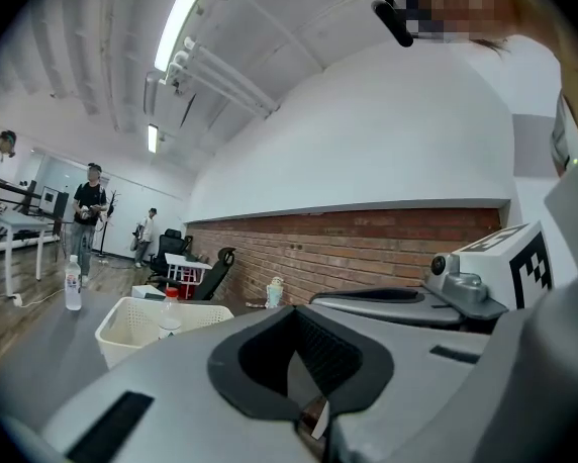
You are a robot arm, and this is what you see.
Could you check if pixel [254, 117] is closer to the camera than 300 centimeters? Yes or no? Yes
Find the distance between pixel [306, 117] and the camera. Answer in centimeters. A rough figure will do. 115 centimeters
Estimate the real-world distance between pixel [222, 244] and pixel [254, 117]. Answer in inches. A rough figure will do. 81 inches
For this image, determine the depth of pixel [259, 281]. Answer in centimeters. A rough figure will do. 125 centimeters
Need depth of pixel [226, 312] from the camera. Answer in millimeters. 493 millimeters
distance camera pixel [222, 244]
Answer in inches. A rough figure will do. 76 inches
